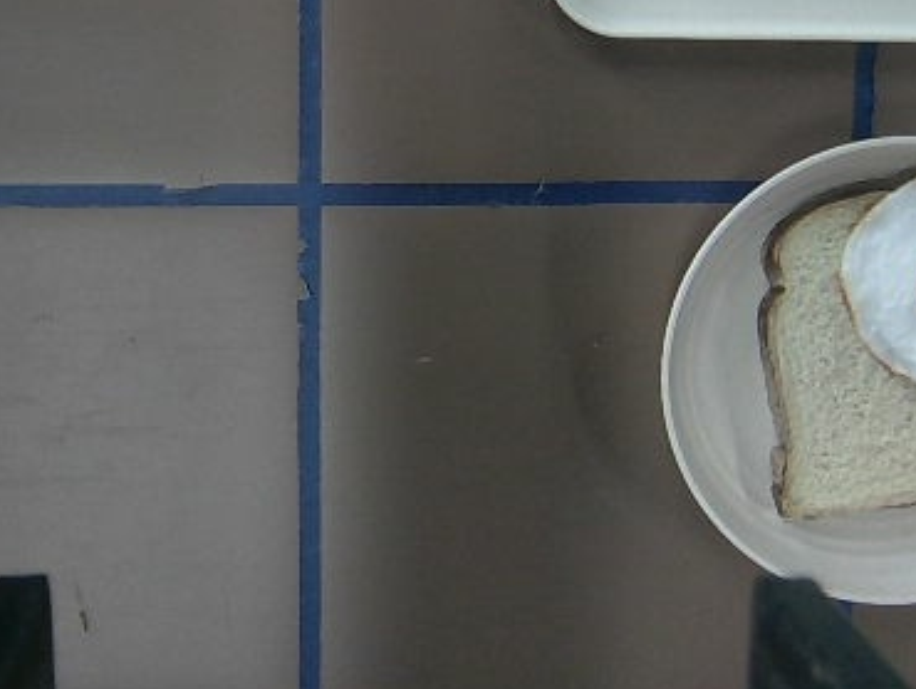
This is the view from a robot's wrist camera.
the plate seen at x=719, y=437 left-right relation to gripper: right
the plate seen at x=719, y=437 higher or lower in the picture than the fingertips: higher
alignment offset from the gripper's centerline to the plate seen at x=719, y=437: 16 cm to the right, then 9 cm down
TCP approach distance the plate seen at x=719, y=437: 33 cm
